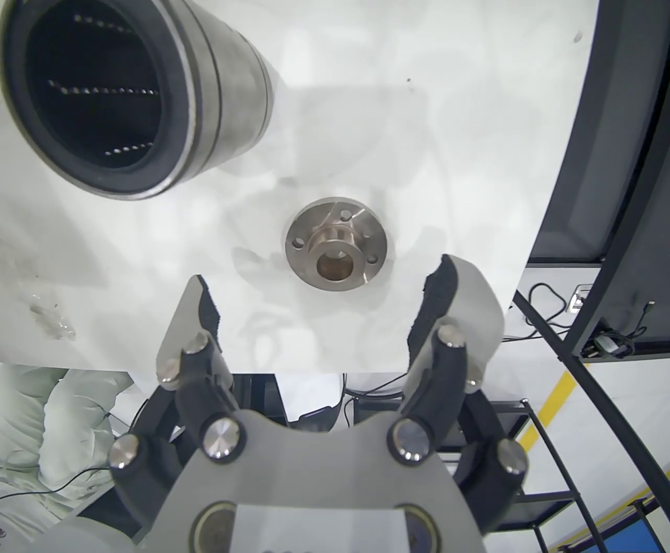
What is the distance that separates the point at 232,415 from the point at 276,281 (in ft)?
0.338

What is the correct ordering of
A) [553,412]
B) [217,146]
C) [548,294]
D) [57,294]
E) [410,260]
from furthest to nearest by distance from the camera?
[553,412], [548,294], [57,294], [410,260], [217,146]

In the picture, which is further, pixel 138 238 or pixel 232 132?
pixel 138 238

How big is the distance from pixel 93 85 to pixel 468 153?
0.145m

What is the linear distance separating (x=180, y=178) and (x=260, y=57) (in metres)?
0.072

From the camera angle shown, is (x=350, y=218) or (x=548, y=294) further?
(x=548, y=294)

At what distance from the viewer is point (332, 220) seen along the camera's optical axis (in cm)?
13.1

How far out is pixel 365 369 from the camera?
0.678 ft

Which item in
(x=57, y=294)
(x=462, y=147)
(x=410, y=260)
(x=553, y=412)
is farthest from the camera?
(x=553, y=412)

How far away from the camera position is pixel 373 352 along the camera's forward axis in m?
0.194

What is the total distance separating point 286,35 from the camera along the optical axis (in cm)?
9.5

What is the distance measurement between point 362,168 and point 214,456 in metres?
0.121

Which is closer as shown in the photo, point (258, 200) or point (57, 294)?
point (258, 200)

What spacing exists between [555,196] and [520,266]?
0.729 meters

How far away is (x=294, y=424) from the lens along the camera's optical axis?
66.4cm

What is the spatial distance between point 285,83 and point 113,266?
161 millimetres

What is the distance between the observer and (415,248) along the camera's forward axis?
0.142 m

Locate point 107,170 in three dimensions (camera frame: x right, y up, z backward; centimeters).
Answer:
(-5.7, 2.5, -6.4)

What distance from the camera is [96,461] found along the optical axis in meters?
0.601

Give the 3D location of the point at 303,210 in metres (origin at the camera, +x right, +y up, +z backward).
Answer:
(-0.011, 0.029, -0.132)

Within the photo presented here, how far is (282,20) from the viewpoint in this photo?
0.092 m

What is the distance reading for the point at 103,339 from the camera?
20.9 cm

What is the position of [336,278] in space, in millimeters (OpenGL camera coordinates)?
(7, -7, -137)
